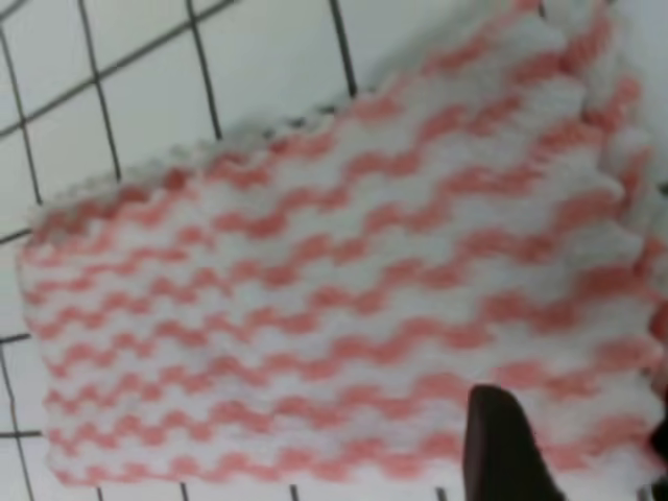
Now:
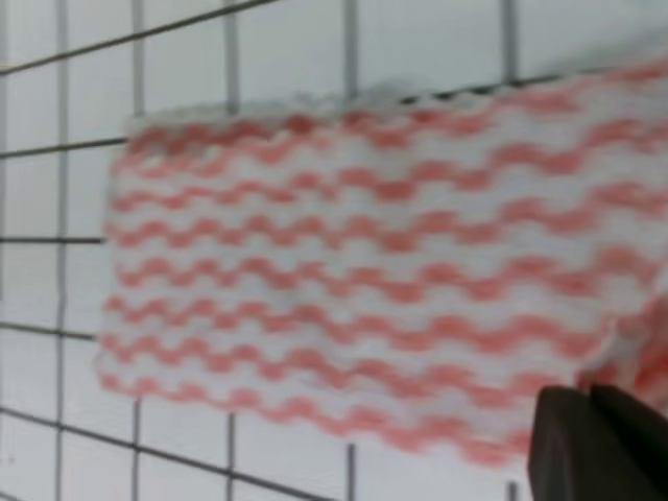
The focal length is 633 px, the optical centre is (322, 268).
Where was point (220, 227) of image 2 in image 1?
[128, 298]
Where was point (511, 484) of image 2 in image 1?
[438, 489]
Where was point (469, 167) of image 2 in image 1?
[327, 187]
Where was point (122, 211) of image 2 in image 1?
[36, 304]
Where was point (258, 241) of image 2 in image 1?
[164, 304]
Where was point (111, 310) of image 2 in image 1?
[51, 404]
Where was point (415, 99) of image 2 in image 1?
[271, 131]
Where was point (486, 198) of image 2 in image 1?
[349, 213]
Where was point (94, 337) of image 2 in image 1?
[42, 434]
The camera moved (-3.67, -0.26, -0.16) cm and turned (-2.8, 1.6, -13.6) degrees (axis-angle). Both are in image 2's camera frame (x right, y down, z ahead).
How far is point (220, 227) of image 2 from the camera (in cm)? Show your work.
In image 1: (128, 298)
Lens distortion: small
Without the rotation = (128, 298) rotated by (2.8, -1.6, 13.6) degrees = (111, 218)
Parallax in x = 111 - 220 = -109 px
Pixels from centre = 111 - 322 = -211 px
Depth = (focal length * move right - pixels from centre * move ahead) / parallax = (633 * (-3.67) - (-211) * (-0.16)) / (-109) = (-2323.11 - 33.76) / (-109) = -2356.87 / (-109) = 21.6 cm
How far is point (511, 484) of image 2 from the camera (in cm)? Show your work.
In image 1: (438, 489)
Lens distortion: small
Without the rotation = (438, 489) rotated by (2.8, -1.6, 13.6) degrees = (368, 473)
Parallax in x = 368 - 511 = -143 px
Pixels from centre = 368 - 322 = 46 px
Depth = (focal length * move right - pixels from centre * move ahead) / parallax = (633 * (-3.67) - 46 * (-0.16)) / (-143) = (-2323.11 - (-7.36)) / (-143) = -2315.75 / (-143) = 16.2 cm
